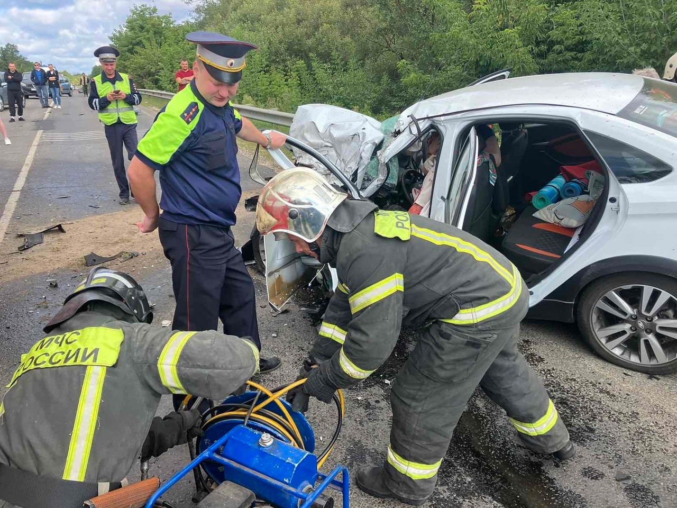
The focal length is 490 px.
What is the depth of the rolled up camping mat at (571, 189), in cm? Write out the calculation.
Opposite edges: (559, 191), (587, 186)
True size: about 20.0 cm
Apparent size = sqrt((587 - 559)^2 + (191 - 186)^2) = 28 px
Distance = focal length * true size / apparent size = 490 * 20.0 / 28 = 350.0 cm
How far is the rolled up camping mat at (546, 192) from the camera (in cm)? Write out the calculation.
Opposite edges: (534, 207), (566, 181)
True size: about 30.5 cm
Apparent size = sqrt((566 - 534)^2 + (207 - 181)^2) = 41 px
Distance = focal length * true size / apparent size = 490 * 30.5 / 41 = 364.5 cm
